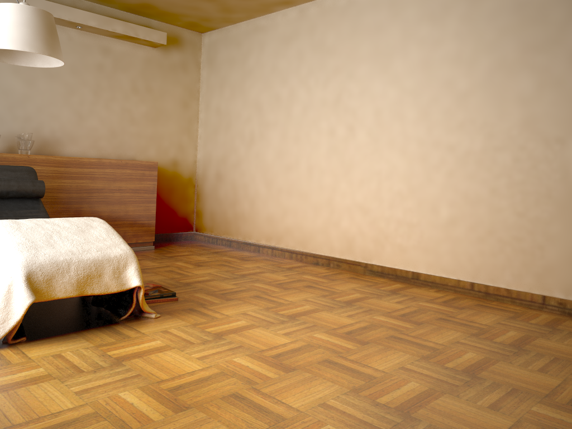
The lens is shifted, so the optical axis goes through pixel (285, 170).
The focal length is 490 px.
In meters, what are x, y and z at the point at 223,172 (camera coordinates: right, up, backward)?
(-0.71, -0.03, -5.55)

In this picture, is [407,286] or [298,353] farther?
[407,286]

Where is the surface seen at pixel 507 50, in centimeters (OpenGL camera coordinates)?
(153, 82, -340)

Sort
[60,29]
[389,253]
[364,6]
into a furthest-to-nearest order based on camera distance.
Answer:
[60,29], [364,6], [389,253]

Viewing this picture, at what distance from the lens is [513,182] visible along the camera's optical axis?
3.34 m

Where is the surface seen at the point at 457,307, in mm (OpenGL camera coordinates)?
(1102, -881, -3165)

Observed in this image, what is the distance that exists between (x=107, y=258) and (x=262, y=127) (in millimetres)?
2847

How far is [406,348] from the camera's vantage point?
7.72 feet

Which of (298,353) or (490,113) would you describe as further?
(490,113)

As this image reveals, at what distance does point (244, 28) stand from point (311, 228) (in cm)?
235

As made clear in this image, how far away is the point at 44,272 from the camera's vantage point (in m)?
2.27

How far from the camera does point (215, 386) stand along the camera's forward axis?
1.85 meters

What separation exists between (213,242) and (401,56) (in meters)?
2.96

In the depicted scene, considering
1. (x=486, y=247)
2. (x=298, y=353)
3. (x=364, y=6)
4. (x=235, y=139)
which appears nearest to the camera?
(x=298, y=353)

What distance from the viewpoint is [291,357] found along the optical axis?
218 centimetres

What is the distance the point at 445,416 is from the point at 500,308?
1.73 m

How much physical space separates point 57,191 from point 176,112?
1766 mm

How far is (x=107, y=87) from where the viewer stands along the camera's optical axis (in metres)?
5.10

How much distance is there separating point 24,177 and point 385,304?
2.70 meters

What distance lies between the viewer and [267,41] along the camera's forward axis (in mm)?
5119

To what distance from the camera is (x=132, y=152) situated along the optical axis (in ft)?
17.4

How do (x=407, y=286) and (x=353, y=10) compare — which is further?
(x=353, y=10)

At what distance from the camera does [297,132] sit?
4.77 metres
